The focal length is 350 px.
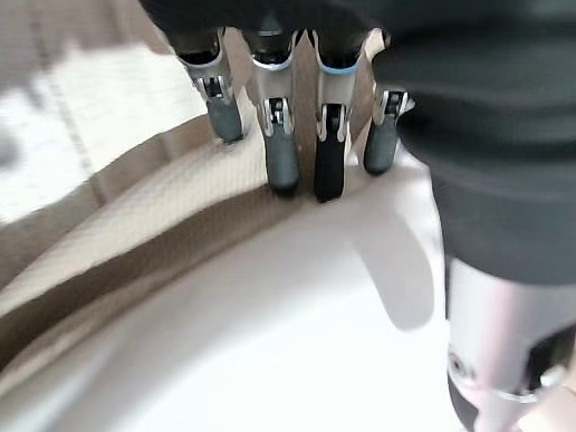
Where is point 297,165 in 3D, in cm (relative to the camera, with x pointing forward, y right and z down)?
(13.9, 0.4, -2.0)

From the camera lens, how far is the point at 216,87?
0.125 m

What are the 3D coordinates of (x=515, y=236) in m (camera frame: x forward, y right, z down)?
(0.066, 0.043, 0.004)

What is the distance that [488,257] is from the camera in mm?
73

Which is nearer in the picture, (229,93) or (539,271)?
(539,271)

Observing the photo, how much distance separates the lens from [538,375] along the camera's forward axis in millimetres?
84

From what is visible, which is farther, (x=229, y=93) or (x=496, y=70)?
(x=229, y=93)

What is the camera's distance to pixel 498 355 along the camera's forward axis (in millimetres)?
85

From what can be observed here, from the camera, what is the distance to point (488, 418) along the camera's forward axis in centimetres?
9.8

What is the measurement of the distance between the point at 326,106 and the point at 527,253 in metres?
0.082

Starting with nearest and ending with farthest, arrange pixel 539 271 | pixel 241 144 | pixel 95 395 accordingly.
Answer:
pixel 539 271 → pixel 95 395 → pixel 241 144

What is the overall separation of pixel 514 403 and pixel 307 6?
10.6 cm

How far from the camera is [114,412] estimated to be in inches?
3.76

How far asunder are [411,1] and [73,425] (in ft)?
0.406

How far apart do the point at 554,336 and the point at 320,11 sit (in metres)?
0.084

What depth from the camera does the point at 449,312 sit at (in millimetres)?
92

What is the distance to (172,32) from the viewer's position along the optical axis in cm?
8.5

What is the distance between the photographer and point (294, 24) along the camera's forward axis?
73 millimetres

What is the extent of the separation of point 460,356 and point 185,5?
0.107m

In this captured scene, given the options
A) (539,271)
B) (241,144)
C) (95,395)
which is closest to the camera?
(539,271)

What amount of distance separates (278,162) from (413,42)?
0.269ft

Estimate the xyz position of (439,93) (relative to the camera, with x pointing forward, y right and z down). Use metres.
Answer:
(0.056, 0.024, -0.019)
